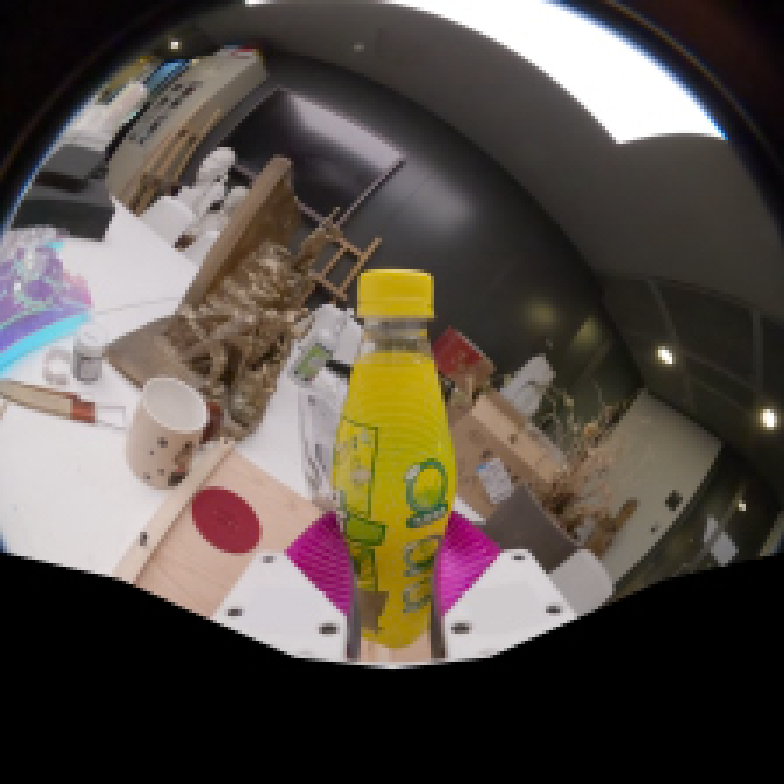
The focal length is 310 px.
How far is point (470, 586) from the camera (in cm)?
8.3
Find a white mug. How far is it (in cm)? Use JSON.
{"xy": [166, 428], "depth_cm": 23.0}
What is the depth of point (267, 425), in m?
0.536
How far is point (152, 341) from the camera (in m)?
0.382
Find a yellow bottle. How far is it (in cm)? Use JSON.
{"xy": [397, 456], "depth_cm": 10.6}
